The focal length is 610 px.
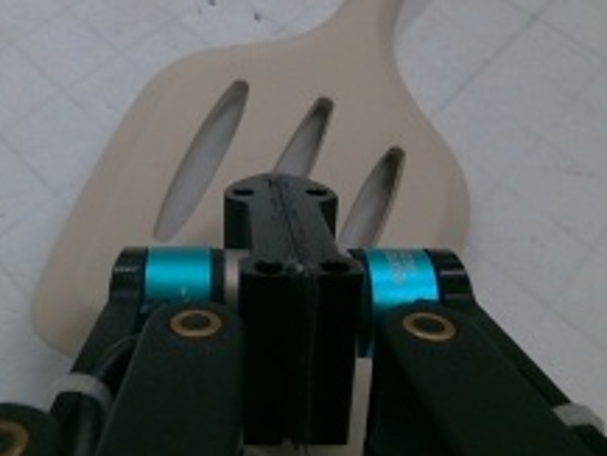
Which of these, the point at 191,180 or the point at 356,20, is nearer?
the point at 191,180

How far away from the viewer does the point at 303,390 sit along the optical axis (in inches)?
3.23

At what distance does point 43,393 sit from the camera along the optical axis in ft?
0.377

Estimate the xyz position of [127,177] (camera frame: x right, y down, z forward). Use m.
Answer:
(-0.042, -0.012, 0.140)

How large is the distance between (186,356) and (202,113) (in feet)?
0.326

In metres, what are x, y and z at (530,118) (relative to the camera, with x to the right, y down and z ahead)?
(0.058, -0.029, 0.168)

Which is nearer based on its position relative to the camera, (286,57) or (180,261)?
(180,261)

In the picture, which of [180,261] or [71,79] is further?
[71,79]

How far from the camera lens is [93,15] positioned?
16.4 cm

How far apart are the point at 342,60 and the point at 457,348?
0.372 feet

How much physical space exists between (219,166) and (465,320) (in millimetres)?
84

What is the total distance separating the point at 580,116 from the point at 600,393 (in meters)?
0.074

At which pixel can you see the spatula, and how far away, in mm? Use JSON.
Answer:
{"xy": [281, 144], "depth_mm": 145}

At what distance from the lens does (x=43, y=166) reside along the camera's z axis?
0.138 m

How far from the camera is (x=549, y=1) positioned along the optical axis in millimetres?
192

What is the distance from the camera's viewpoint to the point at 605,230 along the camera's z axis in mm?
154

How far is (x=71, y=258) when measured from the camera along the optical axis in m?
0.129

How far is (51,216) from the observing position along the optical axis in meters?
0.133
